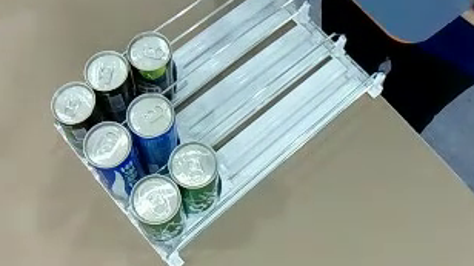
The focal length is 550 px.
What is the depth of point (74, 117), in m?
0.579
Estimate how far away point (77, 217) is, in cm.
66.6
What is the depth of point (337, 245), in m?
0.692
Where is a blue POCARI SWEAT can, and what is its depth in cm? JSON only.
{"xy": [108, 148], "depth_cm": 55.6}
